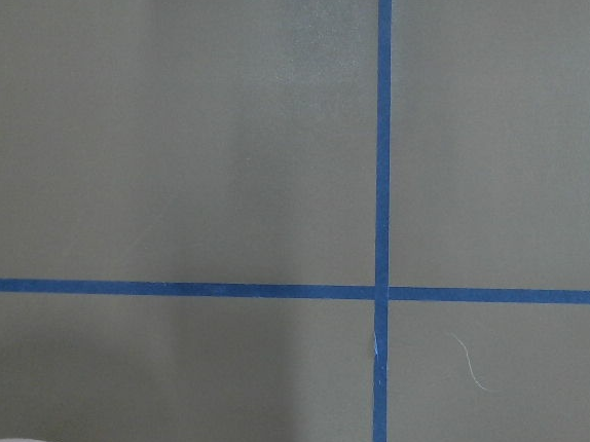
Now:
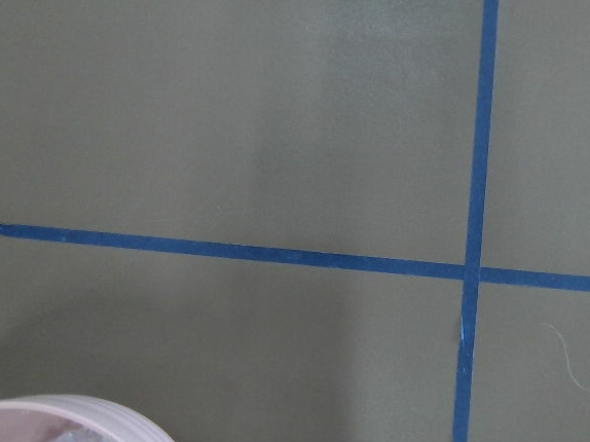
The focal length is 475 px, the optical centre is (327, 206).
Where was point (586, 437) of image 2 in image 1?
[490, 433]
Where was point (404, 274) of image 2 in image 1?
[321, 299]
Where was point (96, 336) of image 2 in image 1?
[33, 380]
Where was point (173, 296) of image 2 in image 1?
[106, 335]
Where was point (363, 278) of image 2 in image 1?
[284, 304]
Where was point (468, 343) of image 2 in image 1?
[381, 357]
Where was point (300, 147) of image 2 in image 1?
[220, 188]
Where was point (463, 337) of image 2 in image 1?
[376, 352]
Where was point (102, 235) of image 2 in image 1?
[35, 282]
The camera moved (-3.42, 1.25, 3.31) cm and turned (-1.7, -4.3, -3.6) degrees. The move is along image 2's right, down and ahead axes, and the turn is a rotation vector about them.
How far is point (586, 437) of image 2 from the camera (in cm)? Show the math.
Same point in image 1: (490, 433)
Lens distortion: small
Corrected for the turn = (490, 433) rotated by (1.7, 4.3, 3.6) degrees = (514, 433)
Disparity in x = 514 - 586 = -72 px
Pixels from centre = 514 - 327 = 187 px
Depth = (focal length * move right - pixels from centre * move ahead) / disparity = (475 * (-3.42) - 187 * 3.31) / (-72) = (-1624.5 - 618.97) / (-72) = -2243.47 / (-72) = 31.2 cm
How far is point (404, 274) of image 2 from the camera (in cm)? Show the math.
Same point in image 1: (321, 299)
Lens distortion: small
Corrected for the turn = (321, 299) rotated by (1.7, 4.3, 3.6) degrees = (351, 285)
Disparity in x = 351 - 404 = -53 px
Pixels from centre = 351 - 327 = 24 px
Depth = (focal length * move right - pixels from centre * move ahead) / disparity = (475 * (-3.42) - 24 * 3.31) / (-53) = (-1624.5 - 79.44) / (-53) = -1703.94 / (-53) = 32.1 cm
